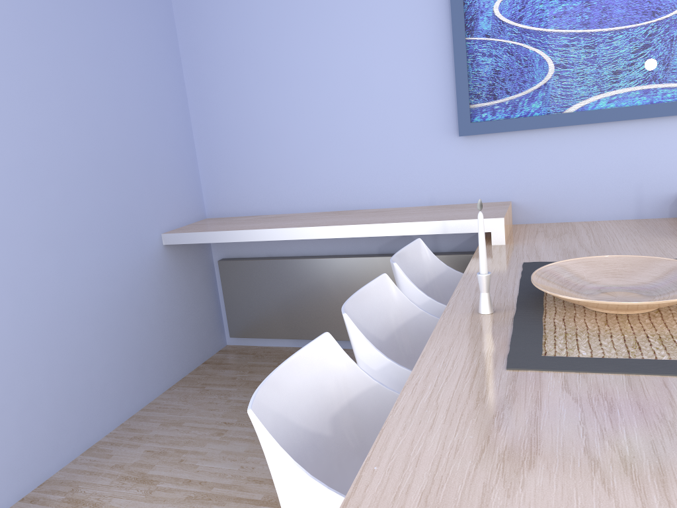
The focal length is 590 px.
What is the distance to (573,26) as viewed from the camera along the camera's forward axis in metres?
2.66

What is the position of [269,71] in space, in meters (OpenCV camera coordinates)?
(-0.39, -1.02, 3.27)

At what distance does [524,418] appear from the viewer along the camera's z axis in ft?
3.80

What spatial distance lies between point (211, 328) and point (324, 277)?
838 millimetres

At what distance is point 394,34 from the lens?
118 inches

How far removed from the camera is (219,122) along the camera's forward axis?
3458 mm

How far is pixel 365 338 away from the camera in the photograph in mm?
1676

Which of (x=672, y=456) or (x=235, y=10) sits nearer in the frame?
(x=672, y=456)

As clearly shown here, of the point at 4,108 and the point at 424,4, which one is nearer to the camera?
the point at 4,108

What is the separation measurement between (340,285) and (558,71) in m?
1.57

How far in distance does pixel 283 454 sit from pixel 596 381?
27.1 inches

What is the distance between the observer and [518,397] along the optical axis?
4.08ft

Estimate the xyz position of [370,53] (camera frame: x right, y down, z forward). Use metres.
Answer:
(0.17, -1.04, 3.06)

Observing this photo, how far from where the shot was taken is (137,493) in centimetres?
231

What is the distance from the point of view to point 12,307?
2.34 metres

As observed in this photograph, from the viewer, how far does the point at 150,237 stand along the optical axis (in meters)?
3.14

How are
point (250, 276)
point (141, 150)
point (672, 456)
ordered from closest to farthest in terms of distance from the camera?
1. point (672, 456)
2. point (141, 150)
3. point (250, 276)

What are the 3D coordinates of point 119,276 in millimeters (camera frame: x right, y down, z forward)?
(-1087, 110, 2917)

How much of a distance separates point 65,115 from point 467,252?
2054 millimetres

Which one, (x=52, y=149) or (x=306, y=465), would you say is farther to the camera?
(x=52, y=149)

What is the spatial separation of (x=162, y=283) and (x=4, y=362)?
40.3 inches

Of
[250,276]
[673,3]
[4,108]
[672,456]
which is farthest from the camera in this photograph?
[250,276]

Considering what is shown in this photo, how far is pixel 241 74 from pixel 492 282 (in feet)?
6.59
